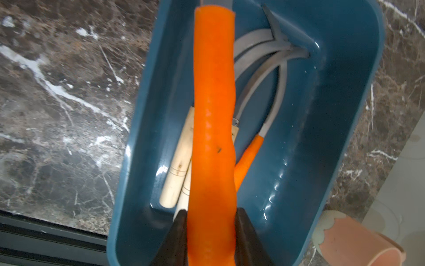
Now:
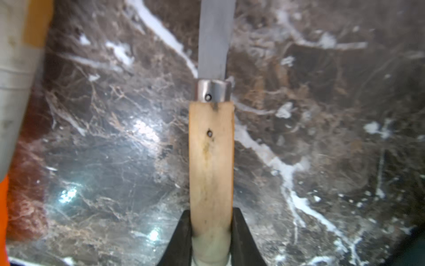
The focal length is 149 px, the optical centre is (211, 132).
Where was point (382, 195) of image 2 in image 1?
[122, 81]
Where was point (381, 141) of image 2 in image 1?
[95, 41]
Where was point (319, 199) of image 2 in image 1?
[72, 86]
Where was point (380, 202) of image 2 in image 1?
[124, 87]
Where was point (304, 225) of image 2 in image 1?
[72, 109]
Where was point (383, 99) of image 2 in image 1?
[78, 13]
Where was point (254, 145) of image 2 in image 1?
out of view
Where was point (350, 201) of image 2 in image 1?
[99, 86]
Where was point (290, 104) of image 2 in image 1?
[10, 17]
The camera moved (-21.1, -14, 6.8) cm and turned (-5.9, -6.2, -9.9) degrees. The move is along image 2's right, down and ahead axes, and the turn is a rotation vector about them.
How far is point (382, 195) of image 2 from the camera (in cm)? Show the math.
In image 1: (122, 81)
Lens distortion: small
With the camera's turn undone = (122, 81) rotated by (5.9, 6.2, 9.9) degrees = (150, 53)
Disparity in x = 150 - 382 = -232 px
Pixels from centre = 150 - 211 = -61 px
Depth = (focal length * move right - pixels from centre * move ahead) / disparity = (149 * (-21.1) - (-61) * 6.8) / (-232) = (-3143.9 - (-414.8)) / (-232) = -2729.1 / (-232) = 11.8 cm
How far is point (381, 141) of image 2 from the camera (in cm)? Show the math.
In image 1: (95, 41)
Lens distortion: small, but non-square pixels can throw off triangulation
Depth ~ 10.2 cm
